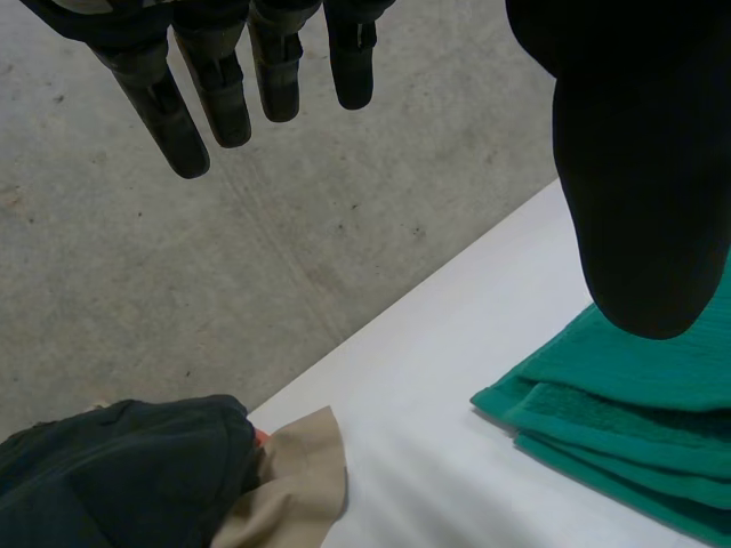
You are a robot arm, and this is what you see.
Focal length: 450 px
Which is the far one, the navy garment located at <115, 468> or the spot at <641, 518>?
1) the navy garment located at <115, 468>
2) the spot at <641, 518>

1)

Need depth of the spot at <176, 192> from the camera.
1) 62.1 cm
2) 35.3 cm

1)

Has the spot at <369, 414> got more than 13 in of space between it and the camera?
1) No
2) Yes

2)

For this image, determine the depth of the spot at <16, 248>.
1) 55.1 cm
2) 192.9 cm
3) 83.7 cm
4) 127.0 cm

1)

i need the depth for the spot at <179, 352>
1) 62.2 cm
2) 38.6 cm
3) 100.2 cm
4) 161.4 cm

1)

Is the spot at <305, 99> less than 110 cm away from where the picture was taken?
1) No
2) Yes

2)

